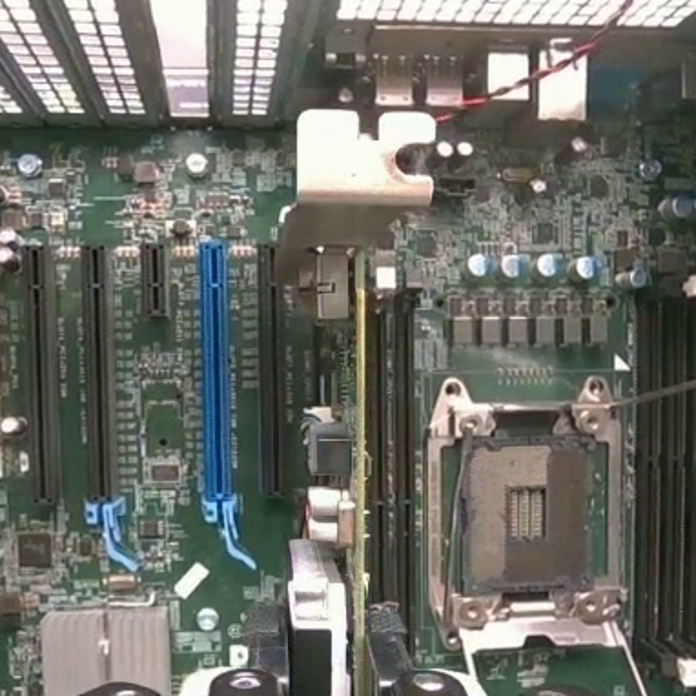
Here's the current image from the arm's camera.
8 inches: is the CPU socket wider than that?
no
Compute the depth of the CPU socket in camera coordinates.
10.7 inches
